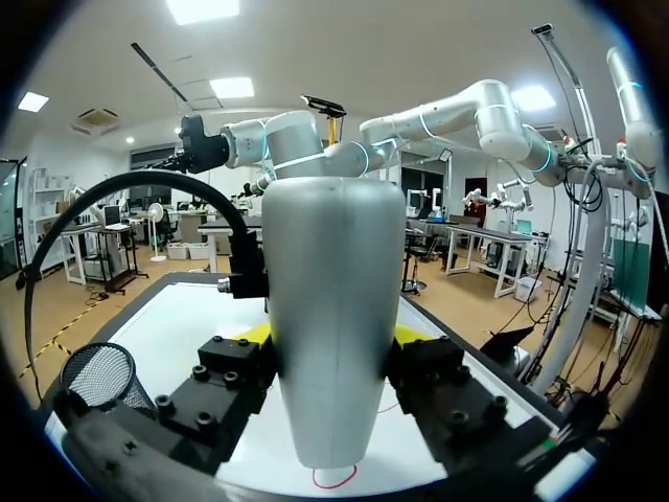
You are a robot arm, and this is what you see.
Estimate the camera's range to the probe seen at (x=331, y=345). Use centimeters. 7
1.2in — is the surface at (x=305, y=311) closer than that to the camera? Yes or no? no
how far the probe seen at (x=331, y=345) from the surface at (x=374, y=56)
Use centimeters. 274
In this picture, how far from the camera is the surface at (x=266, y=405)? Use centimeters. 18
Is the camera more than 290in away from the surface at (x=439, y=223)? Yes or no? no
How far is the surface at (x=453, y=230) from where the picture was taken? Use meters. 3.00
